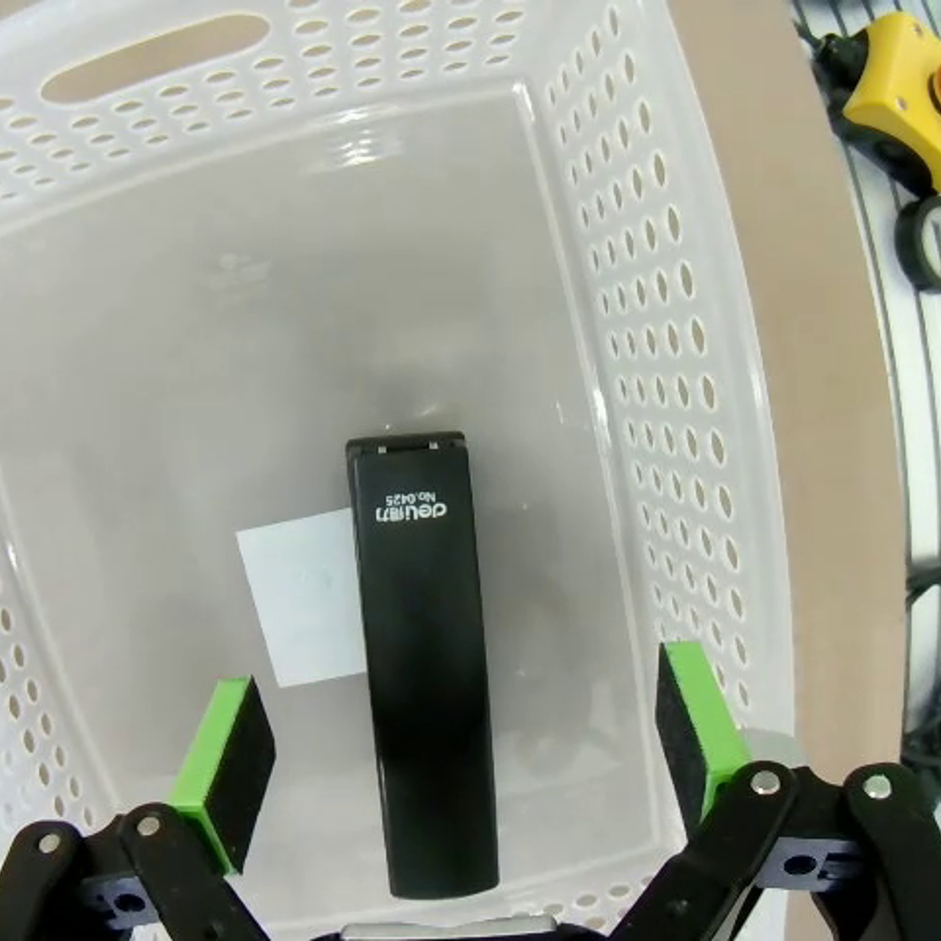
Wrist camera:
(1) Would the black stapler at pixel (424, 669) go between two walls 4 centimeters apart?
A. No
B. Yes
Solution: B.
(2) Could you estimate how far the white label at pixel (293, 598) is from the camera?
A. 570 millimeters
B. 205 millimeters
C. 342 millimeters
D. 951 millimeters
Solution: B.
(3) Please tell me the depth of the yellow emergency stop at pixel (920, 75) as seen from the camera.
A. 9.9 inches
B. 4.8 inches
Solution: A.
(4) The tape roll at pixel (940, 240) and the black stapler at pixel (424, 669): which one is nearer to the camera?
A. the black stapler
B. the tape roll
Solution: A.
